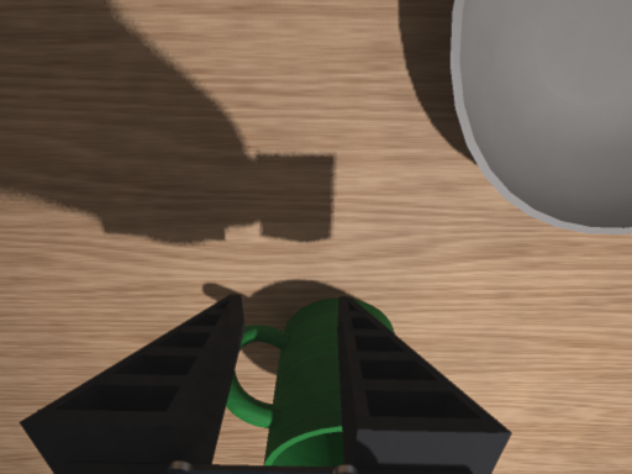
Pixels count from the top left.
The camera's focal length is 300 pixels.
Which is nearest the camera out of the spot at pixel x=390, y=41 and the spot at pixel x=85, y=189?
Of the spot at pixel x=390, y=41 and the spot at pixel x=85, y=189, the one in front from the camera's view is the spot at pixel x=390, y=41.
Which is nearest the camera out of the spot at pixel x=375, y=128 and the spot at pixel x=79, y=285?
Of the spot at pixel x=375, y=128 and the spot at pixel x=79, y=285, the one in front from the camera's view is the spot at pixel x=375, y=128.
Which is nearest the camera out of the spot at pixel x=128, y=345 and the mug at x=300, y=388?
Of the spot at pixel x=128, y=345 and the mug at x=300, y=388, the one in front from the camera's view is the mug at x=300, y=388.
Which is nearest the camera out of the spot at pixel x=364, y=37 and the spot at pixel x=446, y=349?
Of the spot at pixel x=364, y=37 and the spot at pixel x=446, y=349, the one in front from the camera's view is the spot at pixel x=364, y=37.
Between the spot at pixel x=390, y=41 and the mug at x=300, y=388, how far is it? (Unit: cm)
The distance separating the mug at x=300, y=388 and the spot at pixel x=390, y=41 is roughly 16.1 centimetres.
